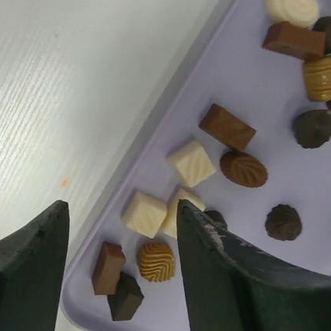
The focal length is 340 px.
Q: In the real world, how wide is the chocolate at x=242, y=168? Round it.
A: 2 centimeters.
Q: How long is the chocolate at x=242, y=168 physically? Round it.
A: 4 centimeters.
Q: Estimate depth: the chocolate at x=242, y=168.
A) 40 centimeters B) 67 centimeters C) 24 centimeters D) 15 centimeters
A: C)
